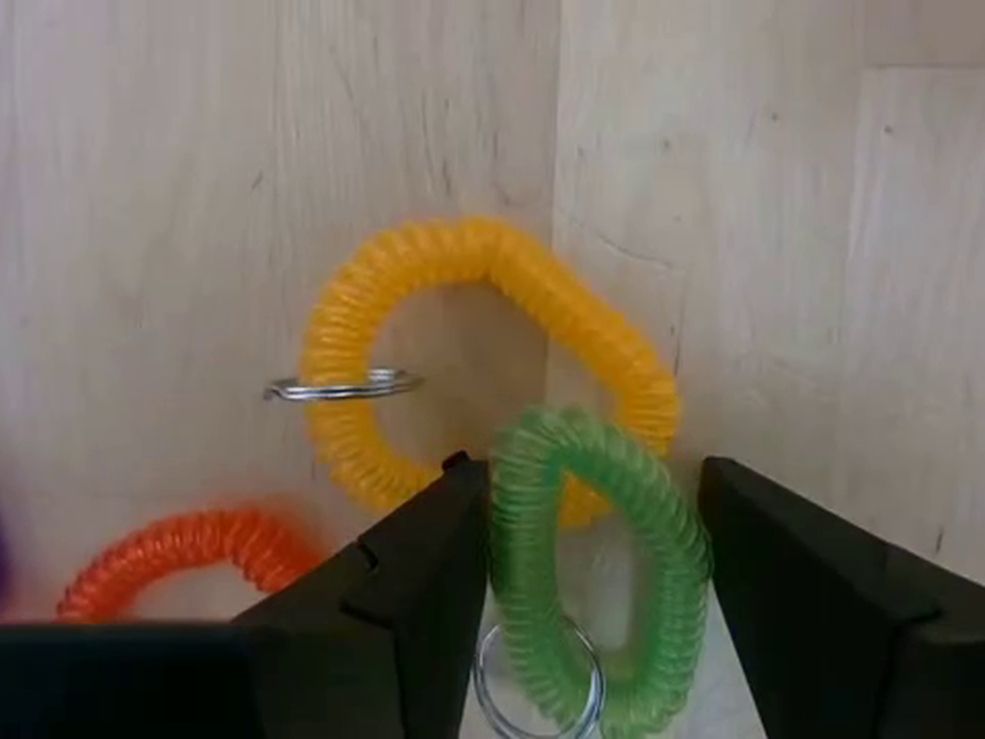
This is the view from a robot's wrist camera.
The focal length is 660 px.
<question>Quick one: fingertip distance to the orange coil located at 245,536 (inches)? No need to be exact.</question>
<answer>approximately 2 in</answer>
